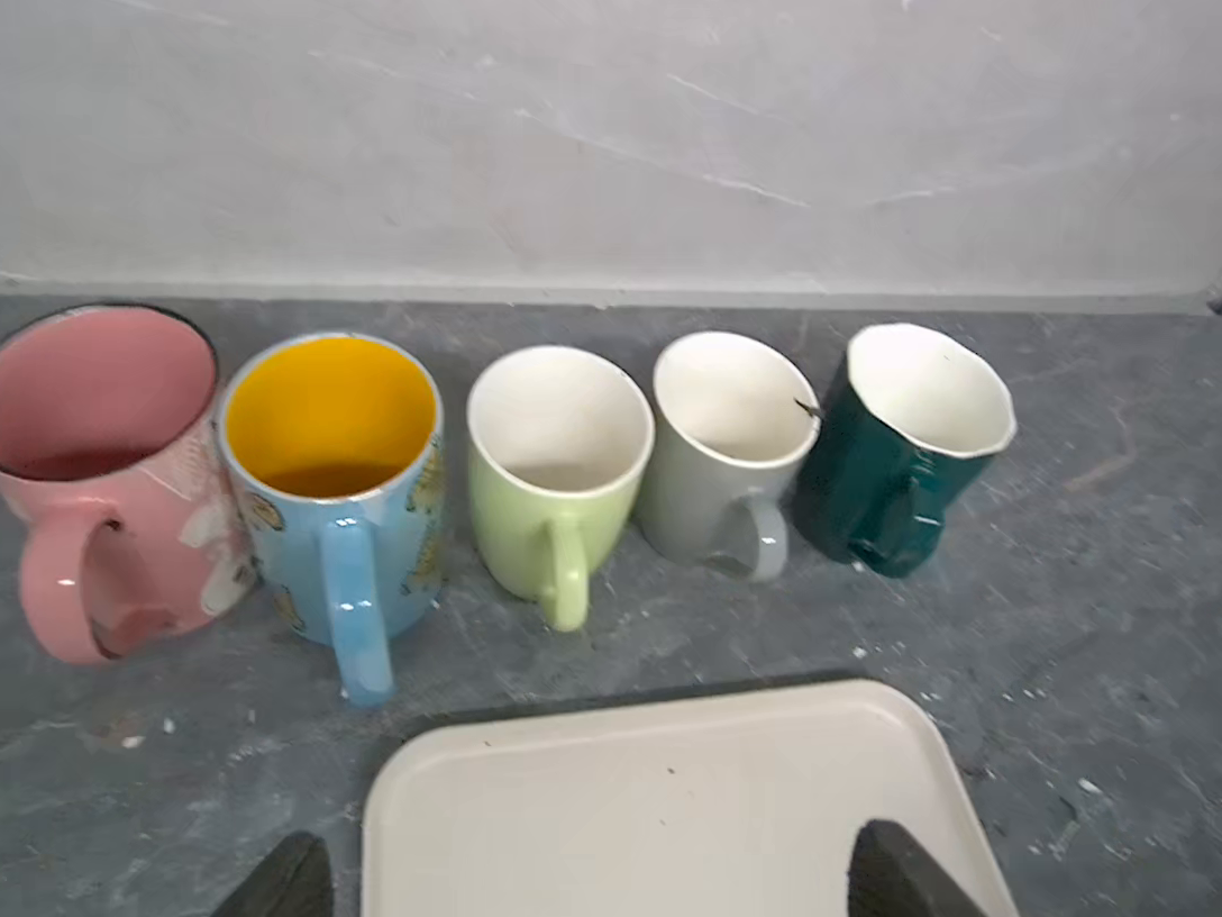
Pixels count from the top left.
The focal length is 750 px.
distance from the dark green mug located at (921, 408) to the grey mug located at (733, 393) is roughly 11 centimeters
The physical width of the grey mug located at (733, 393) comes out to 6 centimeters.
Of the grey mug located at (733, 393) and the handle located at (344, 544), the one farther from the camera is the grey mug.
